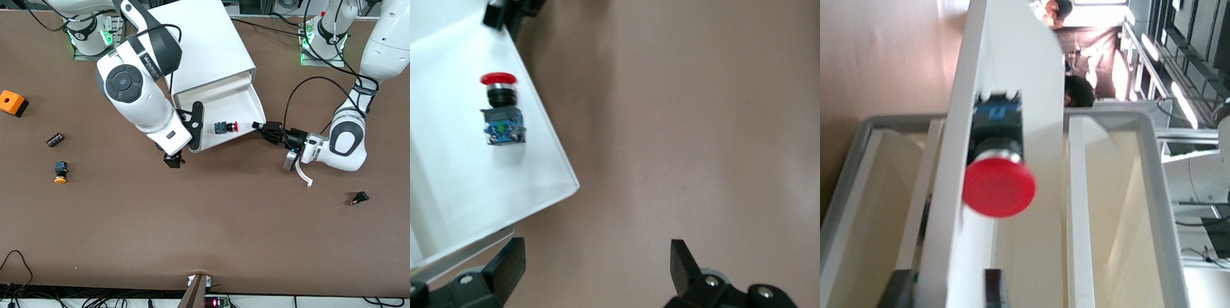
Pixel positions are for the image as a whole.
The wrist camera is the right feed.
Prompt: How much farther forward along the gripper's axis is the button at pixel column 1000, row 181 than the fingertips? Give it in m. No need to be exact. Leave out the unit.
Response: 0.03

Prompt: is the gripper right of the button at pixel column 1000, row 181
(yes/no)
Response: No.

